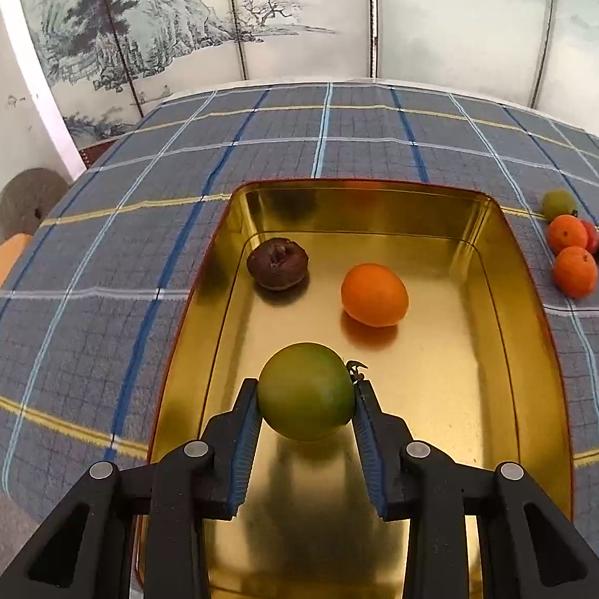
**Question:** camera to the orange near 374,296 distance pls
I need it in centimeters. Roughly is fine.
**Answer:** ~17 cm

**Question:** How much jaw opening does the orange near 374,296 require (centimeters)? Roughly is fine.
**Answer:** ~4 cm

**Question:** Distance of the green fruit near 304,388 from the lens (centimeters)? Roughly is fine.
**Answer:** ~11 cm

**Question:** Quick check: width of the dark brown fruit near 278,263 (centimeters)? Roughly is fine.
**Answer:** ~4 cm

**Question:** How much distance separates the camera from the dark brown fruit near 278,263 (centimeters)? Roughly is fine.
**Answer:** ~19 cm

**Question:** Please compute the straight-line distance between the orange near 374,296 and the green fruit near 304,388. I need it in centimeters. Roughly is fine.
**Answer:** ~8 cm

